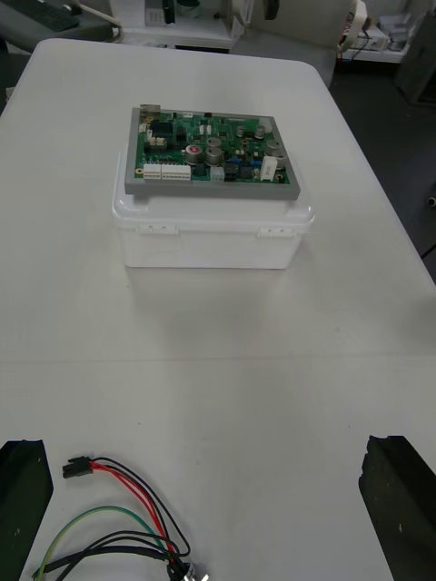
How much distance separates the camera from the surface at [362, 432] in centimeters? 38.9 cm.
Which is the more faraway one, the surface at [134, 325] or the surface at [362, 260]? The surface at [362, 260].
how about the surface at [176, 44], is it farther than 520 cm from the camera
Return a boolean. False
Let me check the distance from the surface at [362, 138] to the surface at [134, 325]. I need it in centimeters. 210.3 cm.
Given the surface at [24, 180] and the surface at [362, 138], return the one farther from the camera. The surface at [362, 138].
